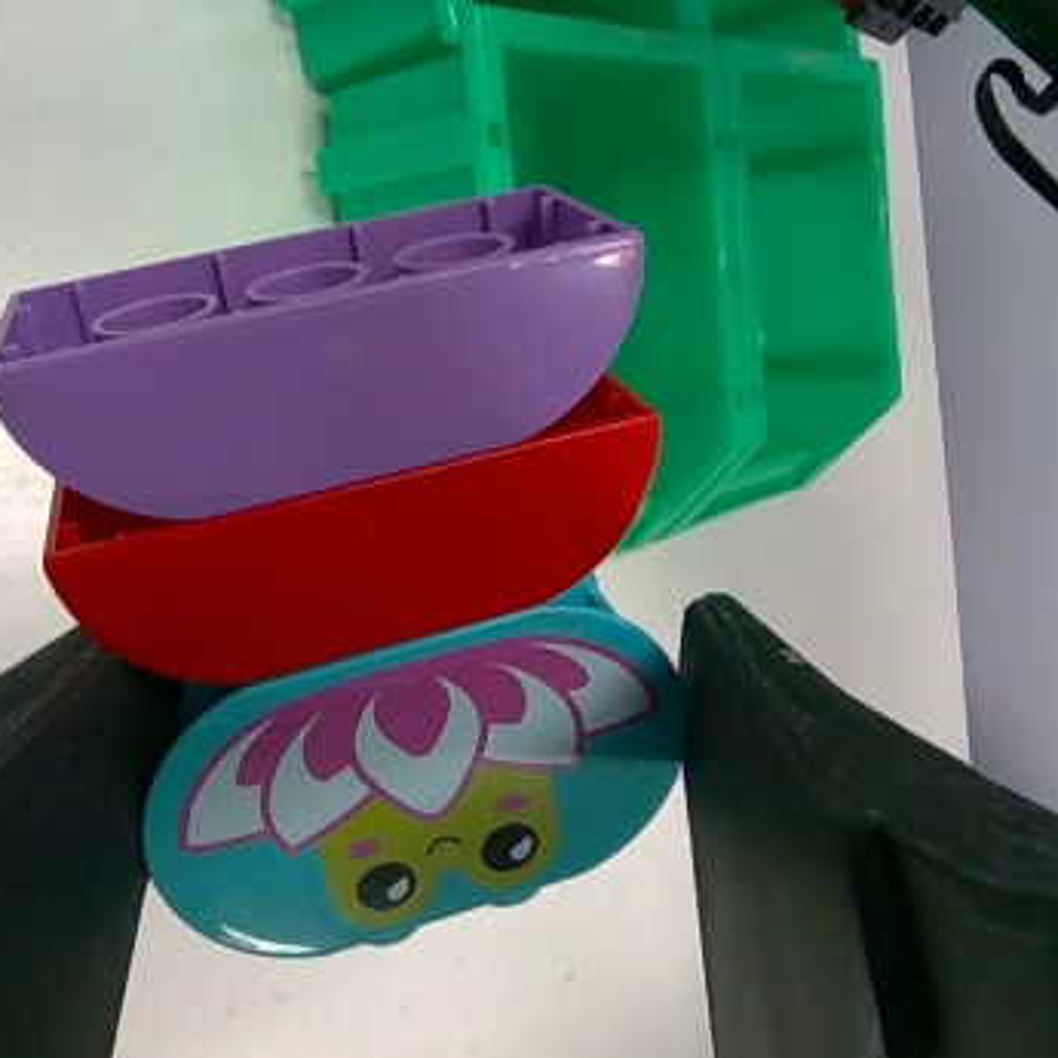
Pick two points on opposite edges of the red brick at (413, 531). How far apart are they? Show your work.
Physical span ≈ 5.9 cm
Endpoints: (65, 604), (650, 483)
Apparent span = √((650 - 65)² + (604 - 483)²) = 597 px
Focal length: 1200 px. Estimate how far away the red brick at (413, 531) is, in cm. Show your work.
Distance from the camera = focal length · physical span / apparent span = 1200 · 5.9 / 597 = 11.9 cm
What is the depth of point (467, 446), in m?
0.116
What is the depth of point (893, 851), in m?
0.072
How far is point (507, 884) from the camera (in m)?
0.139
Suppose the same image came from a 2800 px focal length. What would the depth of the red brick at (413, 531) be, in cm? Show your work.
Distance from the camera = focal length · physical span / apparent span = 2800 · 5.9 / 597 = 27.7 cm
